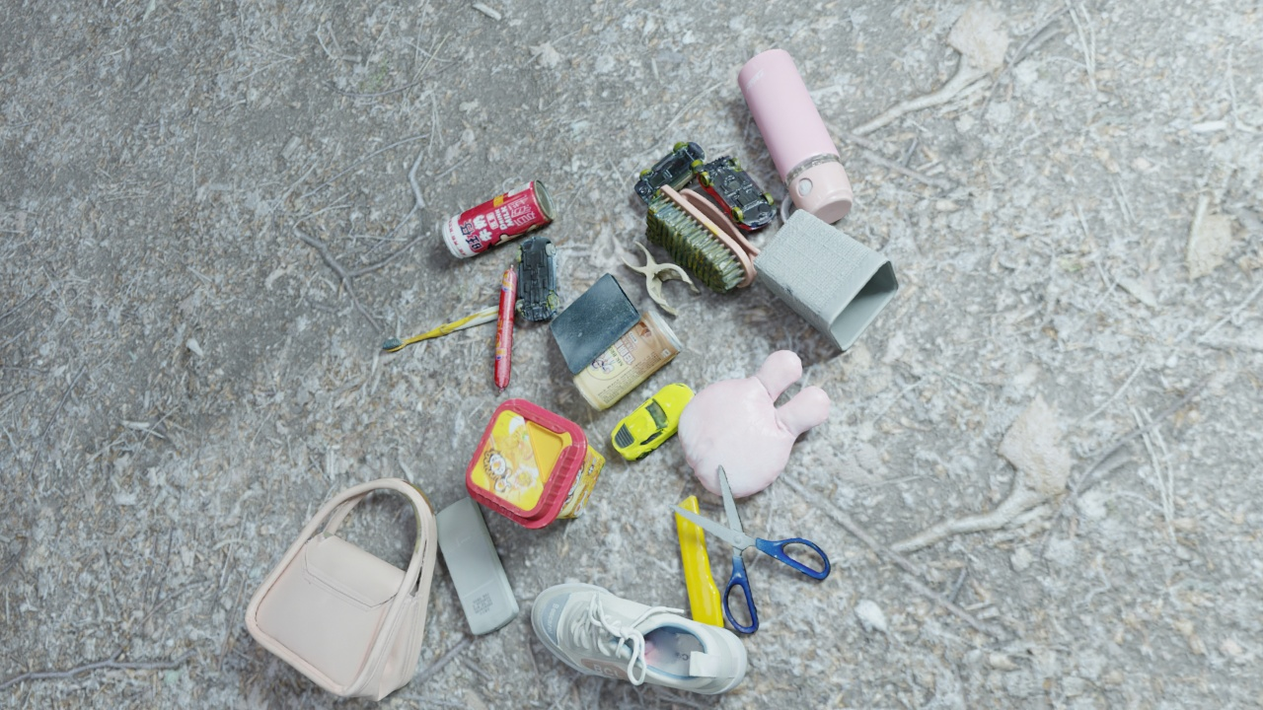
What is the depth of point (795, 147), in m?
0.960
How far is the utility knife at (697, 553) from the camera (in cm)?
93.0
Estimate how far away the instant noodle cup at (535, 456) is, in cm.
96.2
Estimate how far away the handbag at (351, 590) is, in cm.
103.3
